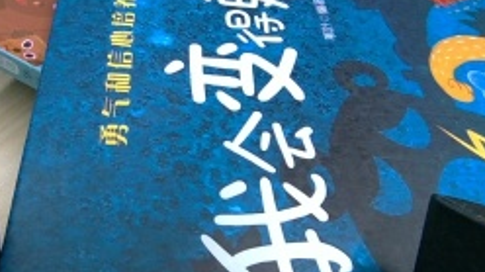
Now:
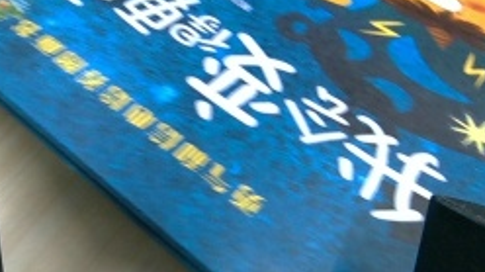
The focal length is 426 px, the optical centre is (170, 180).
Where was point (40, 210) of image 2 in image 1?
hidden
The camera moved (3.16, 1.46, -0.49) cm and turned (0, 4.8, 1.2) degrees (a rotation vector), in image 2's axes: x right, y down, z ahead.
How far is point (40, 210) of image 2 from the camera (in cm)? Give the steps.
Match in image 1: hidden, so can't triangulate
Depth ~ 14.9 cm
